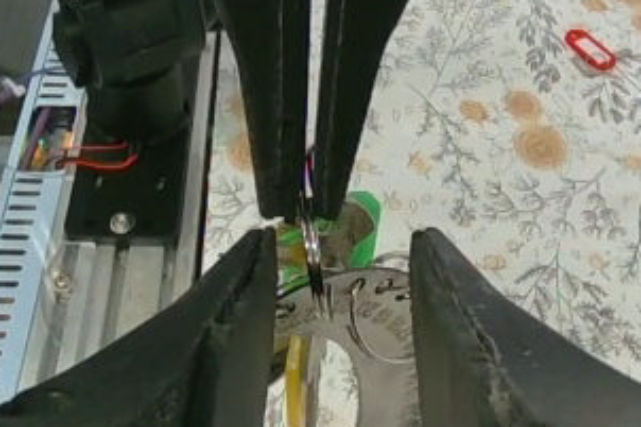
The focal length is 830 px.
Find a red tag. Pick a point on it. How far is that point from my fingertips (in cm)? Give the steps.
Where the fingertips would meet: at (345, 245), depth ≈ 14.9 cm
Red tag: at (584, 45), depth ≈ 66.4 cm
Ahead = object depth - fingertip depth = 66.4 - 14.9 = 51.5 cm
Right of the fingertips ≈ 18.9 cm
Down from the fingertips ≈ -9.5 cm
Straight-line distance = sqrt(ahead^2 + right^2 + down^2) = sqrt(51.5^2 + 18.9^2 + (-9.5)^2) = 55.7 cm
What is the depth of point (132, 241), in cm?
51.6
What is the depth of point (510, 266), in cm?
52.9
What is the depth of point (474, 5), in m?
0.687
